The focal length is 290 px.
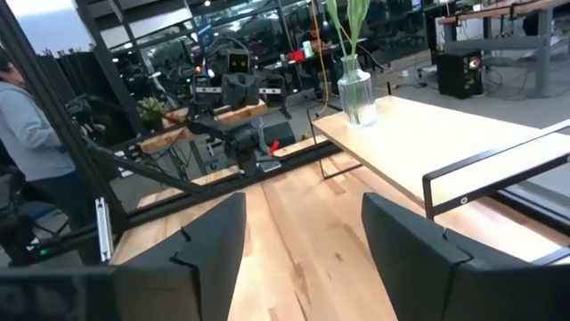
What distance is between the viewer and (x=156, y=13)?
4.166 m

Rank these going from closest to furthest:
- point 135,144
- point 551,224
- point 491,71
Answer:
1. point 551,224
2. point 135,144
3. point 491,71

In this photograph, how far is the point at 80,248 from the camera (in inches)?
28.75

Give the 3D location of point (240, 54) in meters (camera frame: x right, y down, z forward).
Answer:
(-0.089, -0.211, 0.592)

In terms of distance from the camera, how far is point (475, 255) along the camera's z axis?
0.061 meters

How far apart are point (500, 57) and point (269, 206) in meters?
3.496

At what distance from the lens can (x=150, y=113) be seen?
1.784 metres

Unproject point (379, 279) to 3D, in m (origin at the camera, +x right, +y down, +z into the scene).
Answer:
(0.133, 0.168, 0.398)

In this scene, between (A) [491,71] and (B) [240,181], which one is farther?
(A) [491,71]

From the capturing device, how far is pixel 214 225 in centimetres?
7.8

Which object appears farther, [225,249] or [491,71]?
[491,71]

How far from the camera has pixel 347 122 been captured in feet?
1.880

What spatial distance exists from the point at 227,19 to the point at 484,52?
10.809 feet

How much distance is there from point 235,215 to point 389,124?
0.469 metres

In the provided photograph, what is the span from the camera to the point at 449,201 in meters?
0.286

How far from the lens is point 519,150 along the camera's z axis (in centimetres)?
32.5

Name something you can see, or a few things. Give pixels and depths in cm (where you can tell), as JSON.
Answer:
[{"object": "vase", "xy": [357, 94], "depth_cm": 51.4}, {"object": "person", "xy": [26, 116]}]

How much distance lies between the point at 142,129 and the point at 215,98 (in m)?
1.428
